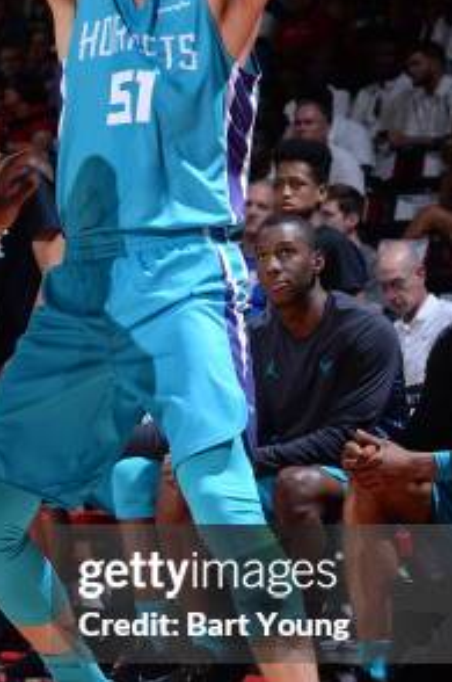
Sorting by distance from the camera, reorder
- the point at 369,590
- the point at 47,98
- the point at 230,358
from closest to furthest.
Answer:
the point at 230,358 → the point at 369,590 → the point at 47,98

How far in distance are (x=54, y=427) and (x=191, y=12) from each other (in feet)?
3.07

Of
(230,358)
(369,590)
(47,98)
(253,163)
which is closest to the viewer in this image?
(230,358)

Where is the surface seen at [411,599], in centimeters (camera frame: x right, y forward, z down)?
(53, 566, 74)

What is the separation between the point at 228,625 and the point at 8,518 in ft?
5.68

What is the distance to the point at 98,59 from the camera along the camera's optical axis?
14.1 feet

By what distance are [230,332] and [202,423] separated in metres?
0.25

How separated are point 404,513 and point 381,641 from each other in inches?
14.5

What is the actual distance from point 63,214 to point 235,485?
765mm

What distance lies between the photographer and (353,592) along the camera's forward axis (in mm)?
5552

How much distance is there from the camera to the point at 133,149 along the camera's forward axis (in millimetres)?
4191

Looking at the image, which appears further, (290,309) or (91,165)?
(290,309)

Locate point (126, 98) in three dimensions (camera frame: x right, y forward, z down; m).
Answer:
(-0.21, 4.22, -0.52)

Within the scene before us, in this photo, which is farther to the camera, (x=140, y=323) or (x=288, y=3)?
(x=288, y=3)

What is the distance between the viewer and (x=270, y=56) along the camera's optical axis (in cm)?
1152

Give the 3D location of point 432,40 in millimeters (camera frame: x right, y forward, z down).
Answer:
(1110, 10665, -1616)

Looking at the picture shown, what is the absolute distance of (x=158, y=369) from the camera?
4.09 metres

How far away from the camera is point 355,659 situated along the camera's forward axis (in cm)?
563

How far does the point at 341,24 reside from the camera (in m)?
11.5

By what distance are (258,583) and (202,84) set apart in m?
1.06

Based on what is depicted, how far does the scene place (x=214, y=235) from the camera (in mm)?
4222

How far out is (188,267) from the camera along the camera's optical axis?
4.14m

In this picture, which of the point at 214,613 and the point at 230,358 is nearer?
the point at 230,358
